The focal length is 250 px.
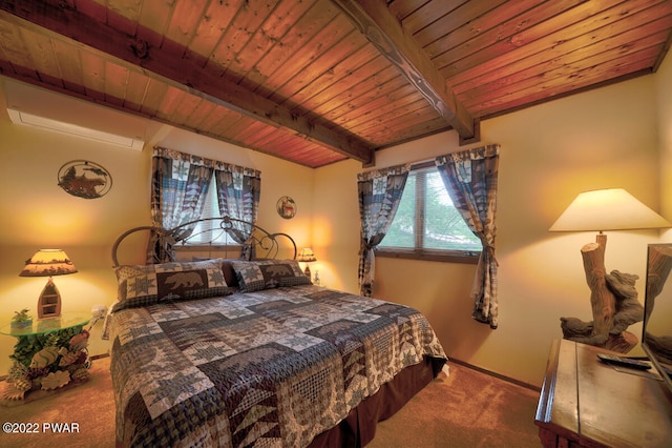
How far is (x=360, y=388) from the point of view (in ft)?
4.67

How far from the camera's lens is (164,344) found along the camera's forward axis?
1254 millimetres

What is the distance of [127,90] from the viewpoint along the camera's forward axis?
212cm

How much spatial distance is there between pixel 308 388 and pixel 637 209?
1.98 metres

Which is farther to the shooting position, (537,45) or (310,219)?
(310,219)

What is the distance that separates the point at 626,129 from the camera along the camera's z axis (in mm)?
1807

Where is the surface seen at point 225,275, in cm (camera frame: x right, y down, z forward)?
(-116, 53, 257)

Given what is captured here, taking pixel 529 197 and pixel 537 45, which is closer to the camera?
pixel 537 45

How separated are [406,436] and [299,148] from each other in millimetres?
3116

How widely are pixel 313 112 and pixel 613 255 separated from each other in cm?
269

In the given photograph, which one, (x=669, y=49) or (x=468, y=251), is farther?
(x=468, y=251)

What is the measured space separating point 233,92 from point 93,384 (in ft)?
8.33

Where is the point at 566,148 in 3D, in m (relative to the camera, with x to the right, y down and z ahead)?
(1.89, -0.62, 2.03)

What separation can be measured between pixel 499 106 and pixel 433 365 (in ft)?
7.81

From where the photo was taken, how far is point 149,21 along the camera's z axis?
4.70 feet

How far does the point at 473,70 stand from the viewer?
1780 mm

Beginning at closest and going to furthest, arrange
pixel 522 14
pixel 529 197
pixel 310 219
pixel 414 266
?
1. pixel 522 14
2. pixel 529 197
3. pixel 414 266
4. pixel 310 219

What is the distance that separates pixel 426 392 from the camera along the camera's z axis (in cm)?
199

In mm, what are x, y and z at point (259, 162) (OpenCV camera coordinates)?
(-1060, -856, 3436)

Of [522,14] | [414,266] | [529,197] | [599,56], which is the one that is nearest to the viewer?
[522,14]

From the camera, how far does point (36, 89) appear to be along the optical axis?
6.31ft

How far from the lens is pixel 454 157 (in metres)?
2.53

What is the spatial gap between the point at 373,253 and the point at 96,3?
3.01 metres
